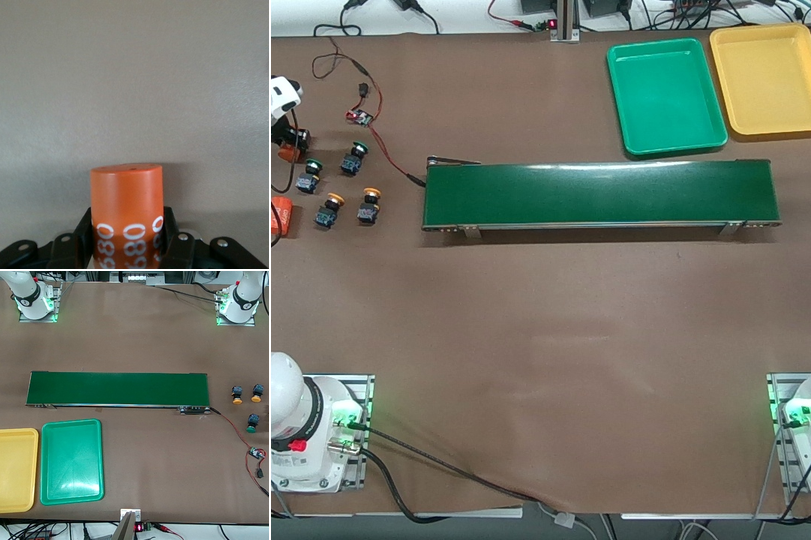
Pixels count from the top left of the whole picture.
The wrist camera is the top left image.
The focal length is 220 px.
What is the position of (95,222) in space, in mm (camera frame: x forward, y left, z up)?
(125, 22, -51)

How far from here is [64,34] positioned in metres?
0.176

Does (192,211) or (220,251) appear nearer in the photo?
(220,251)

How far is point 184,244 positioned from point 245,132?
87mm

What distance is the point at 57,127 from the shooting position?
173 millimetres

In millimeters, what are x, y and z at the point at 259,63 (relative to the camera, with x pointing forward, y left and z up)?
(147, -87, 49)

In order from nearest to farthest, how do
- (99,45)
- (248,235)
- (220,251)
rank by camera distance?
1. (220,251)
2. (248,235)
3. (99,45)

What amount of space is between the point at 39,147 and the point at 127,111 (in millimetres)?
76

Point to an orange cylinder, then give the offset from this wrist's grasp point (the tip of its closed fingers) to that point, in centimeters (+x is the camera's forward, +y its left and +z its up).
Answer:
(126,196), offset (-4.7, 0.1, 3.1)

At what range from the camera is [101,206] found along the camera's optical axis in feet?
0.397

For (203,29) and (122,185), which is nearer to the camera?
(122,185)

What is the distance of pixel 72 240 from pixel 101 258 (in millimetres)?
21

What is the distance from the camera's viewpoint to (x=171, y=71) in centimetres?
15.9

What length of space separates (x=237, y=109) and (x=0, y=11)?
20.6 cm

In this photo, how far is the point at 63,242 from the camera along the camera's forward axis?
0.113 m

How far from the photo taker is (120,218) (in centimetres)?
11.7

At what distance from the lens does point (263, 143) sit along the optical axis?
0.474ft

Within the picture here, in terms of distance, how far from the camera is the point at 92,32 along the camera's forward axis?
171 mm
